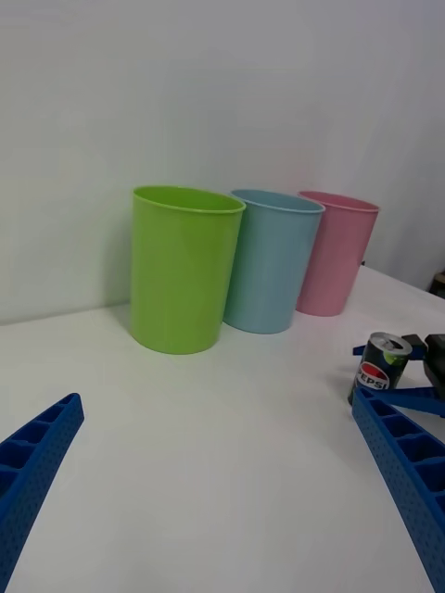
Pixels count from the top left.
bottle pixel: not in this picture
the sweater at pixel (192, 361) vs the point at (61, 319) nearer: not in frame
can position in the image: (380, 367)
